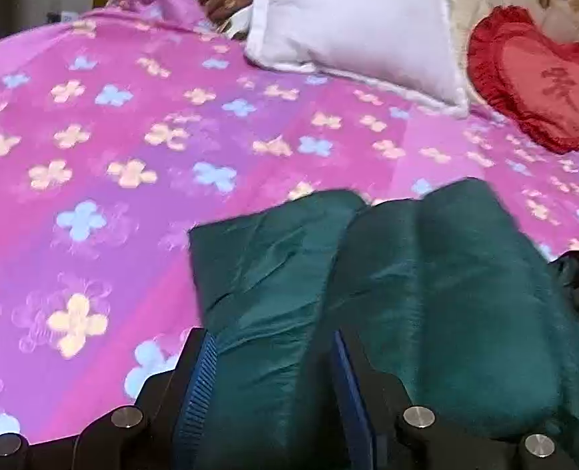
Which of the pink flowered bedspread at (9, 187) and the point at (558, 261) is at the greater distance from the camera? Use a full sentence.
Of the pink flowered bedspread at (9, 187) and the point at (558, 261), the one sitting further away is the point at (558, 261).
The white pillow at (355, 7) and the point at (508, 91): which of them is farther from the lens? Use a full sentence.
Between the point at (508, 91) and the white pillow at (355, 7), the one that lies farther from the camera is the point at (508, 91).
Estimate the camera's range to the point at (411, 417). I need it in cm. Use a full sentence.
The point at (411, 417) appears at a camera distance of 7.6 centimetres.
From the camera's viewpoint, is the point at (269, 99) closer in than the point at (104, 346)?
No
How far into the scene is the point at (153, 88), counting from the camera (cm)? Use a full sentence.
The camera is separated from the point at (153, 88) by 45.6 centimetres.
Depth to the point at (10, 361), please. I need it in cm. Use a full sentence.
The z-distance from the camera to the point at (10, 361) is 18.0 centimetres.
